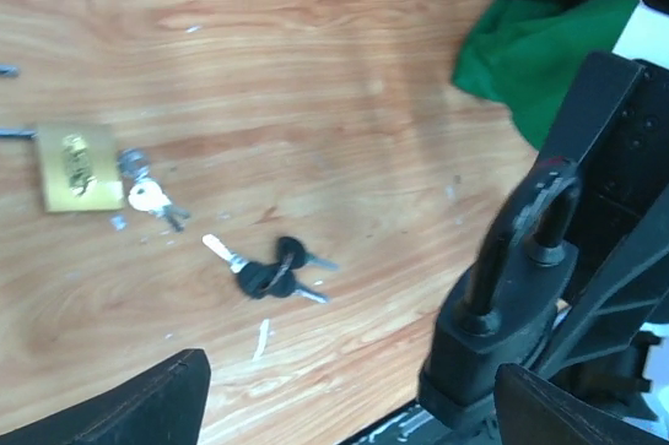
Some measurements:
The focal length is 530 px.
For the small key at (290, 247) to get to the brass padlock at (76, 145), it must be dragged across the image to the left.
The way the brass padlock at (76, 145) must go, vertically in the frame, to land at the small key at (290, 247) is down.
